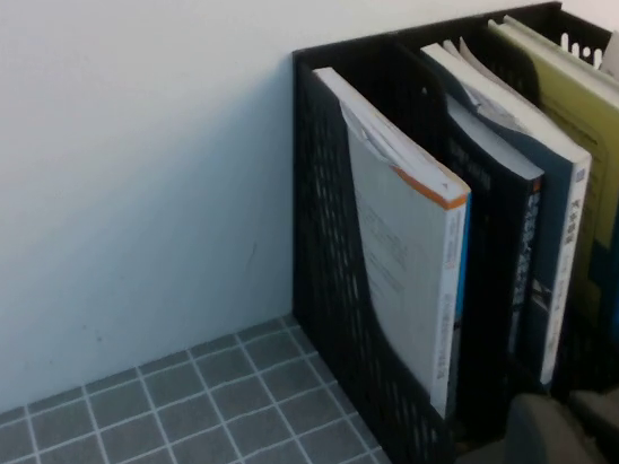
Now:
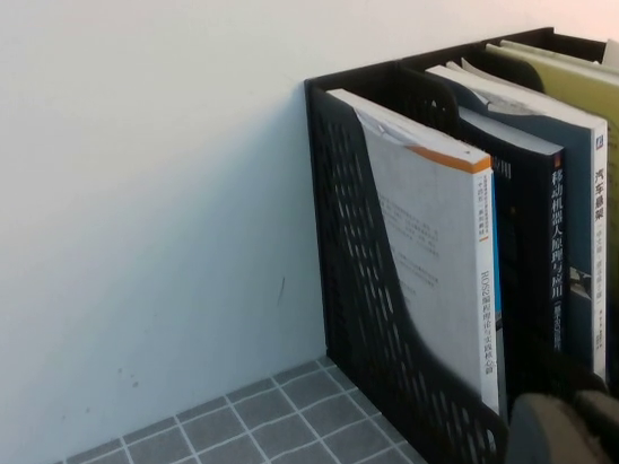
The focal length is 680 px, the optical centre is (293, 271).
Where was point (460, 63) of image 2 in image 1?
[457, 45]
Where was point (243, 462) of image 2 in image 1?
[200, 422]
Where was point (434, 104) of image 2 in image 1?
[424, 91]
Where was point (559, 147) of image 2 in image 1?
[540, 171]
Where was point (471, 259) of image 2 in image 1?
[437, 282]
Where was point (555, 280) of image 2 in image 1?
[517, 289]
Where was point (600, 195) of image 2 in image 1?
[573, 223]
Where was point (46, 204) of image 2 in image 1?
[13, 166]
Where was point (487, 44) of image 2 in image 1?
[489, 20]
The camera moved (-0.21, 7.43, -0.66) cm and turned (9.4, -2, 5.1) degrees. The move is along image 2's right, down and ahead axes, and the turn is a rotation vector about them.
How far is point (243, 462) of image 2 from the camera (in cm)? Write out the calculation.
In image 1: (200, 422)
Lens distortion: small
With the camera's turn undone = (200, 422) rotated by (-9.4, 2, -5.1) degrees = (239, 551)
Disparity in y = 551 − 462 = 89 px
Pixels from centre = 551 − 271 = 280 px
Depth = (focal length × move down − pixels from centre × move ahead) ÷ disparity = (680 × 7.43 − 280 × (-0.66)) ÷ 89 = (5052.4 − (-184.8)) ÷ 89 = 5237.2 ÷ 89 = 58.8 cm
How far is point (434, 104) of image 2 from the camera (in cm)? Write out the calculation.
In image 1: (424, 91)
Lens distortion: small
With the camera's turn undone = (424, 91) rotated by (-9.4, 2, -5.1) degrees = (433, 194)
Disparity in y = 194 − 104 = 90 px
Pixels from centre = 194 − 271 = -77 px
Depth = (focal length × move down − pixels from centre × move ahead) ÷ disparity = (680 × 7.43 − (-77) × (-0.66)) ÷ 90 = (5052.4 − 50.82) ÷ 90 = 5001.58 ÷ 90 = 55.6 cm
